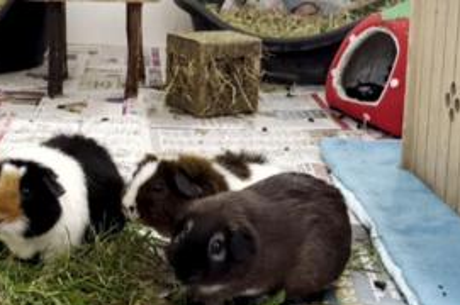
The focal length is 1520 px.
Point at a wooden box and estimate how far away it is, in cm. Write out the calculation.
Pixel: (214, 73)
Opposite edges: (168, 72), (260, 75)
Apparent span = √((260 - 168)² + (75 - 72)²) = 92 px
Actual span ≈ 19.0 cm
Distance from the camera = focal length × actual span / apparent span = 1520 × 19.0 / 92 = 313.9 cm
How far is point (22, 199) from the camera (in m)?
2.040
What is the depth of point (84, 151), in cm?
219.6
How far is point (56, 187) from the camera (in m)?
2.046
